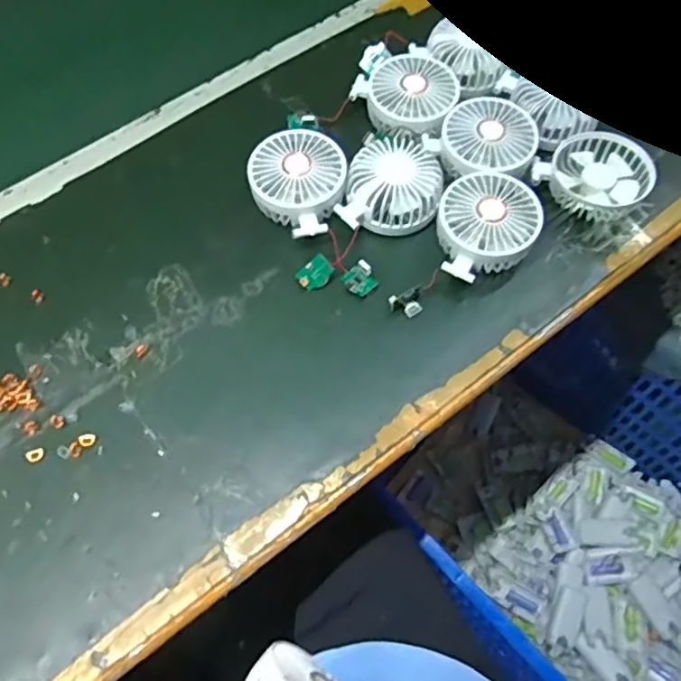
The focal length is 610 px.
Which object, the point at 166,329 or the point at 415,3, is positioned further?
the point at 415,3

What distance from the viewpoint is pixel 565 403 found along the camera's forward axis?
108.4 centimetres

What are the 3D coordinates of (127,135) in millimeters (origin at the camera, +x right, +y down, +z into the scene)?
(-217, -208, 625)

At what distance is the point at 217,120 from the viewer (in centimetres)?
62.3

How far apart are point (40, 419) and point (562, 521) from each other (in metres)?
0.833

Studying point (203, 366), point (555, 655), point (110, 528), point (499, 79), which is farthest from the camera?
point (555, 655)

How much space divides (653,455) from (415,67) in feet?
2.476

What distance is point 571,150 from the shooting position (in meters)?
0.578

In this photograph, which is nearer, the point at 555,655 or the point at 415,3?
the point at 415,3

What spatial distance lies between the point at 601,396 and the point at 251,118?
0.718 m

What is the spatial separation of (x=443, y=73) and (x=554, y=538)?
2.470 ft

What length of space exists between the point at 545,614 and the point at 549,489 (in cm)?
20.1

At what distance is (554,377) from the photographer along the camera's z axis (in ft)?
3.562

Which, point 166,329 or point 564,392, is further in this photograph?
point 564,392

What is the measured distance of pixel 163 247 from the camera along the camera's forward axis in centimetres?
56.2

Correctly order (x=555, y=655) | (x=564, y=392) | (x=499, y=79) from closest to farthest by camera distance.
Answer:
(x=499, y=79) < (x=555, y=655) < (x=564, y=392)

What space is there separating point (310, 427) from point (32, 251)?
309 millimetres

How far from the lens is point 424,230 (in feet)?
1.835

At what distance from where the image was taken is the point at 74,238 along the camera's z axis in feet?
1.881

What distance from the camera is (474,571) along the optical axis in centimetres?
103.4

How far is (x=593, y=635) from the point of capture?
92.2 centimetres

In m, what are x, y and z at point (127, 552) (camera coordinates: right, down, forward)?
(-0.158, 0.157, 0.455)

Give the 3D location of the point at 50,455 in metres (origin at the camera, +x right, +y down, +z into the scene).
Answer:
(-0.230, 0.091, 0.485)
